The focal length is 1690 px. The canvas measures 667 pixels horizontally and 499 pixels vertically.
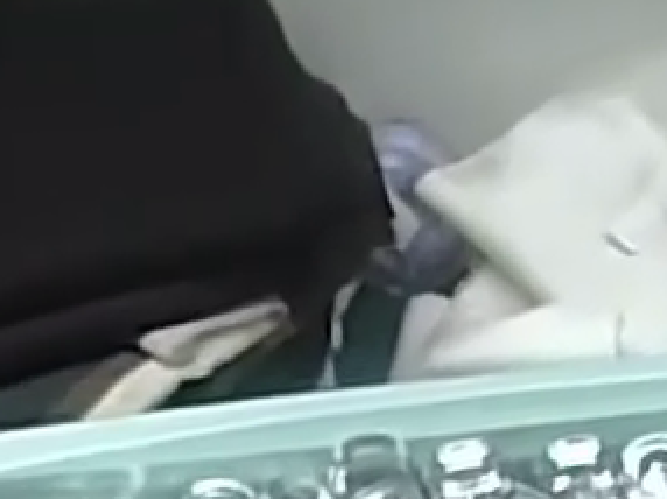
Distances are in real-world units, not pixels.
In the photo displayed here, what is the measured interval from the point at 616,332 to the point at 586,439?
136 millimetres

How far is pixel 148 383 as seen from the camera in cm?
51.2

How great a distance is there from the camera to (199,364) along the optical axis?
0.517 metres

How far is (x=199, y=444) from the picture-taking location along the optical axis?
1.439 ft

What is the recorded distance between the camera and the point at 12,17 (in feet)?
1.923

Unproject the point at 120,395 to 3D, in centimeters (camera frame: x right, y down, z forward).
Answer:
(-6.4, 4.4, 51.0)

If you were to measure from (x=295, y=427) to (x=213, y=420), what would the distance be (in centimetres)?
2.3

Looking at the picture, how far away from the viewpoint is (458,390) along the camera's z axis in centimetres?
47.1

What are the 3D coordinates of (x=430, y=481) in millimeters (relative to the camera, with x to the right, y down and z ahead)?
(24, 58, 420)

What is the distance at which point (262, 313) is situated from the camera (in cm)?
53.5

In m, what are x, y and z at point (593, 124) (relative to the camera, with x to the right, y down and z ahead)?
(0.099, -0.047, 0.646)

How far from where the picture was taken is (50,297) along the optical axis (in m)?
0.575

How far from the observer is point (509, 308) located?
59.8 centimetres

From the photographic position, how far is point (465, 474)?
0.419m

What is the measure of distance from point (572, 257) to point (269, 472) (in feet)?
0.705
